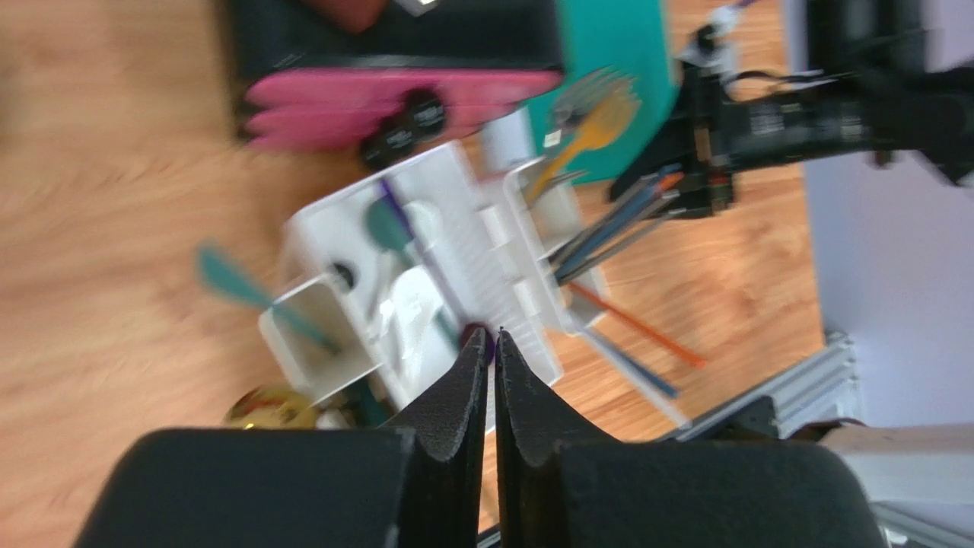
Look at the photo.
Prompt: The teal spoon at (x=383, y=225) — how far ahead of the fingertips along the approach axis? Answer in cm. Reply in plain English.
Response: I'd say 20.5 cm.

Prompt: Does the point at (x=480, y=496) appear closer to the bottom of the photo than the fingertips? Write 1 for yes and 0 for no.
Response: 1.

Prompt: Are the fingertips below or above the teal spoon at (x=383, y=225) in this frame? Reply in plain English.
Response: The fingertips appear below the teal spoon at (x=383, y=225) in the frame.

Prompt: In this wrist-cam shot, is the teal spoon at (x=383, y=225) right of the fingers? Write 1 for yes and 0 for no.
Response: 0

